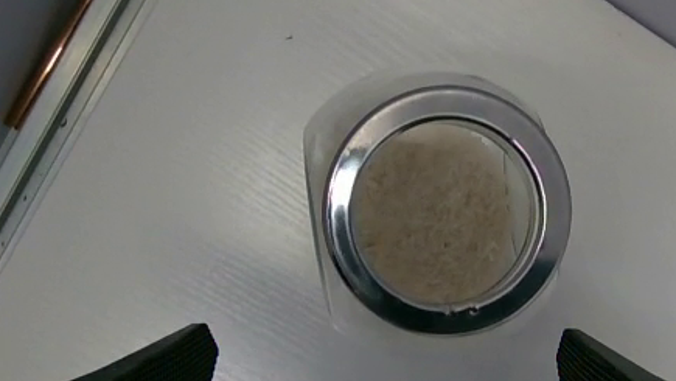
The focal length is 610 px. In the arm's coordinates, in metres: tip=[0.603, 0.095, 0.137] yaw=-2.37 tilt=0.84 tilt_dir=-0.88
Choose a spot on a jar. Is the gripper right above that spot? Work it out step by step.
Jar: at (437, 179)
Where the gripper would land: (379, 326)
Offset right in the picture: about 0.025 m
Offset up in the picture: about 0.049 m
Picture right, in the arm's axes = (cos(yaw), sin(yaw)) = (cos(-2.37), sin(-2.37)) = (-0.717, -0.697)
Picture up, in the arm's axes = (-sin(yaw), cos(yaw)) = (0.697, -0.717)
Move = offset right * picture right + offset up * picture up = 0.025 * (-0.717, -0.697) + 0.049 * (0.697, -0.717) = (0.016, -0.053) m
Target = tip + move = (0.603, 0.095) + (0.016, -0.053) = (0.619, 0.042) m
Length of the move = sqrt(0.016^2 + (-0.053)^2) = 0.055 m
Lined up (within 0.02 m)? 0.055 >= 0.02, so no
